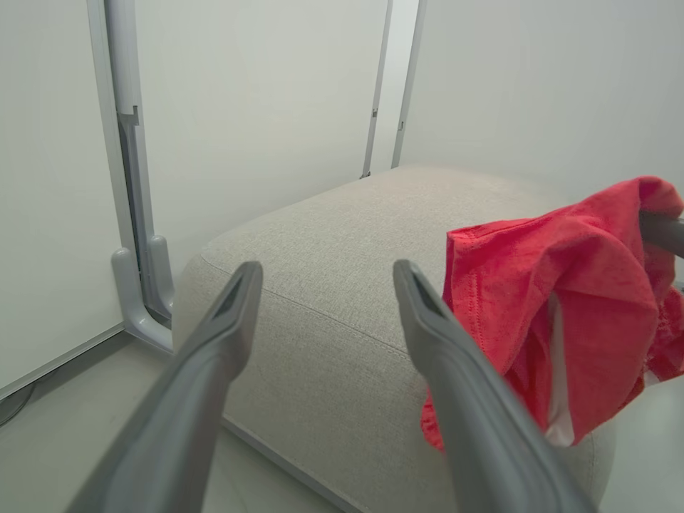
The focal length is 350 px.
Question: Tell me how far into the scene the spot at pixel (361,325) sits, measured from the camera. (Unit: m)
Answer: approximately 0.371 m

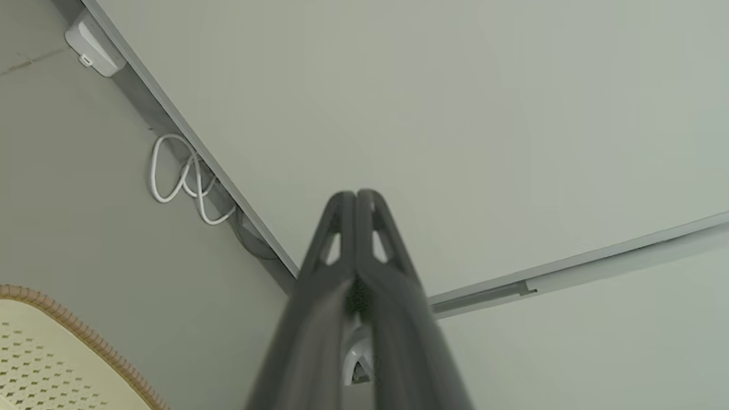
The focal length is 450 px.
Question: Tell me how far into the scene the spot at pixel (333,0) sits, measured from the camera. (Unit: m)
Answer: approximately 0.632 m

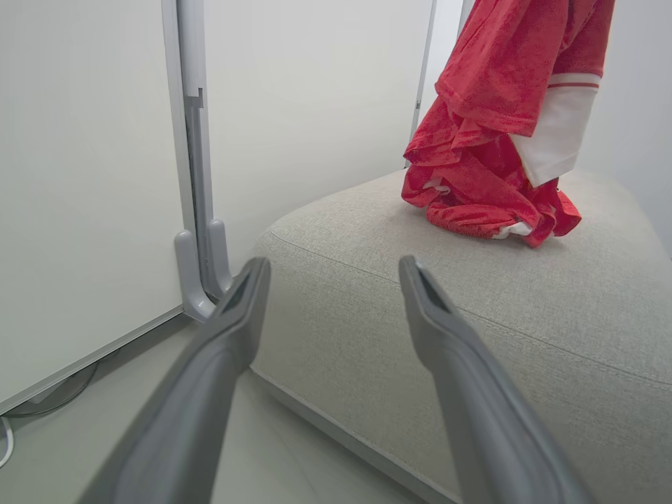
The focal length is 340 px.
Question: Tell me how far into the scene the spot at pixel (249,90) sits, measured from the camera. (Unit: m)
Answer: approximately 0.697 m

